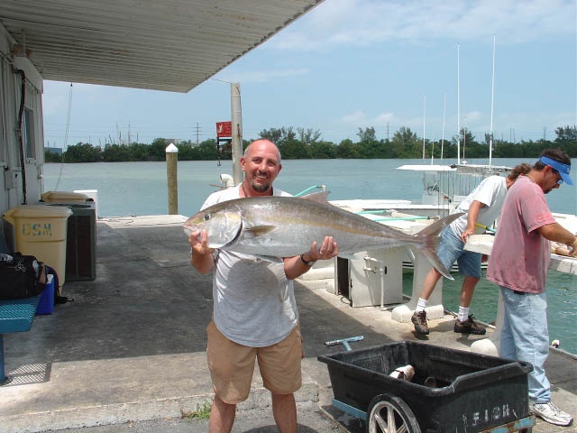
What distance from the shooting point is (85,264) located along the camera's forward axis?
7492 mm

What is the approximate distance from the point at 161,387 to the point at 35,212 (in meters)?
3.15

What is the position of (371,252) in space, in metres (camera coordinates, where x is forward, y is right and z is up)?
(6.64, 1.01, -0.43)

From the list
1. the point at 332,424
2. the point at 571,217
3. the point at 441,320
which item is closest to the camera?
the point at 332,424

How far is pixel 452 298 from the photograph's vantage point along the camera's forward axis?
1343 cm

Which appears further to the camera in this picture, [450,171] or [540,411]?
[450,171]

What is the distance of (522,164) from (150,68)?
7826mm

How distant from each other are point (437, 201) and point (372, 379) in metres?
18.9

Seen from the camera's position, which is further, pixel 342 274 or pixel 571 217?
pixel 571 217

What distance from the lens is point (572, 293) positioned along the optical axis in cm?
1423

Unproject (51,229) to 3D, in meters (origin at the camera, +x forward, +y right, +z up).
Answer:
(6.33, -2.74, -0.15)

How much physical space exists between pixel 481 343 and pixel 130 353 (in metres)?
3.18

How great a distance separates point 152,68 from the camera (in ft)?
35.0

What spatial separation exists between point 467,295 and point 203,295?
321 centimetres

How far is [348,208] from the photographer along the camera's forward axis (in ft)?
44.1

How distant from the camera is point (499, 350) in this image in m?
4.25

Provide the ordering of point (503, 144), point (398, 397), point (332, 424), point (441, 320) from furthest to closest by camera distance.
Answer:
1. point (503, 144)
2. point (441, 320)
3. point (332, 424)
4. point (398, 397)

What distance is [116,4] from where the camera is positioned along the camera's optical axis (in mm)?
6473

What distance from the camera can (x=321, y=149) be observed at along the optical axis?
221ft

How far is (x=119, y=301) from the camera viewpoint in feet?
21.4

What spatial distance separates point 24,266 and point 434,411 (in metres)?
3.57

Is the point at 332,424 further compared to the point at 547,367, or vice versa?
the point at 547,367

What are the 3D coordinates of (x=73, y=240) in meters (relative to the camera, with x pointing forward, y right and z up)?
(7.36, -2.90, -0.32)
